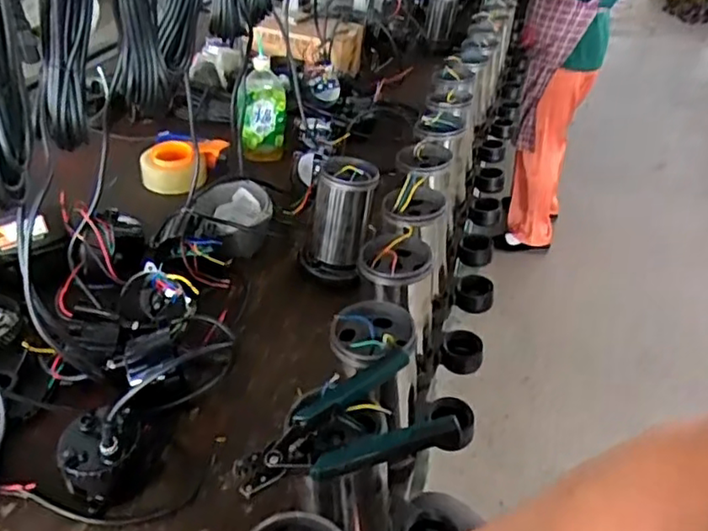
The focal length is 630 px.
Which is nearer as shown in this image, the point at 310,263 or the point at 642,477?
the point at 642,477

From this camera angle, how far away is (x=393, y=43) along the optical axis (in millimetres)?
1664

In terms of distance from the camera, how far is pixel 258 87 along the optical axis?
117.8 centimetres

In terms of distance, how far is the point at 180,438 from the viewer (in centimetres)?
75.0

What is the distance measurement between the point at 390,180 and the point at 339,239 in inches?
12.89

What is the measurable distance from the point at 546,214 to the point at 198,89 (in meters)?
1.482

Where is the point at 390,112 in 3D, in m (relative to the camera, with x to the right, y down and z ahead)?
(0.076, -0.321, 1.287)

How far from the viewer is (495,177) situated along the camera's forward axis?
117.2 cm

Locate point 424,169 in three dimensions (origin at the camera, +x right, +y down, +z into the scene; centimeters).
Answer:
(10.6, -14.5, 93.0)

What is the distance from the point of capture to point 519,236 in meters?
2.368

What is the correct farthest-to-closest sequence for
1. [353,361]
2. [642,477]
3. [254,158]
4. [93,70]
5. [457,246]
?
[93,70]
[254,158]
[457,246]
[353,361]
[642,477]

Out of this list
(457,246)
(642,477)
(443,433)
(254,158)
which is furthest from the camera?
(254,158)

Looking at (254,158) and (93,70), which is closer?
(254,158)

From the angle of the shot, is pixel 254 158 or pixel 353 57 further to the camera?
pixel 353 57

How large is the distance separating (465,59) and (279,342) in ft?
2.624

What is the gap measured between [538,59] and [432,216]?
140.2 centimetres

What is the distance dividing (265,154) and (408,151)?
382 mm

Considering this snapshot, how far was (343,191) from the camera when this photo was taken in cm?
88.1

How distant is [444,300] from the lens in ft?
3.007

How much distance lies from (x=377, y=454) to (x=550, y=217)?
6.822 feet

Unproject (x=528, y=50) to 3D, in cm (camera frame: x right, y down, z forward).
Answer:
(55.8, -69.1, 196.6)

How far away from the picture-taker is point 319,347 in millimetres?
876

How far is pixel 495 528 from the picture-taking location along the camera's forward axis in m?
0.360
